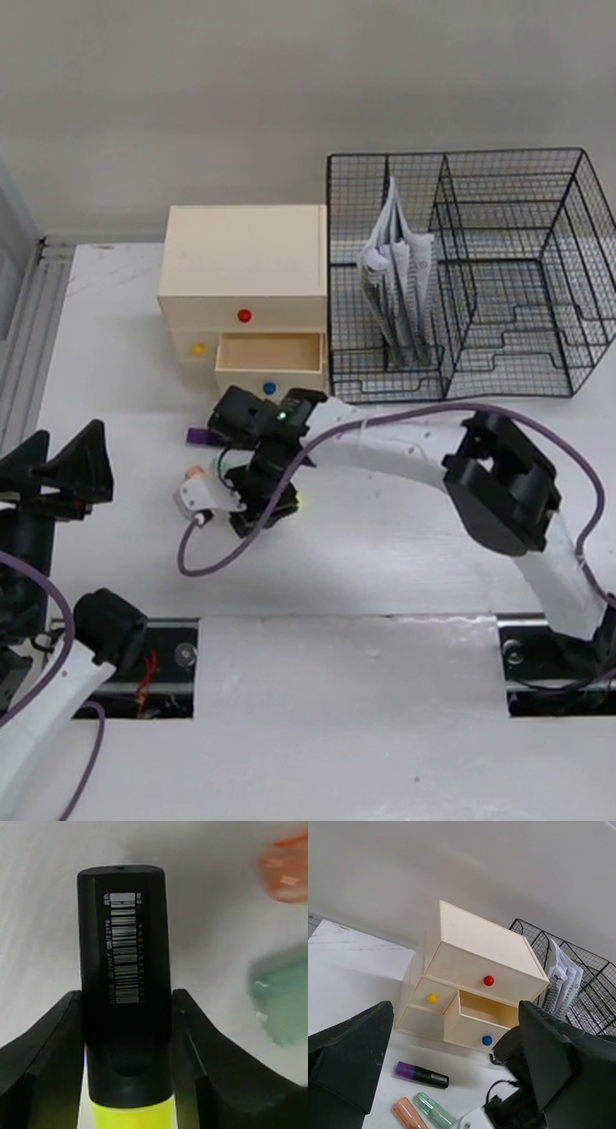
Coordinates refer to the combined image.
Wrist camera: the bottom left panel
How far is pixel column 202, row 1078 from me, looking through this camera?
Looks like 8.2 cm.
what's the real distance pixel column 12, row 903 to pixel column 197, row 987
Close to 7.0 cm.
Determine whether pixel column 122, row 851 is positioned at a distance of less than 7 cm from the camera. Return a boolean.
False
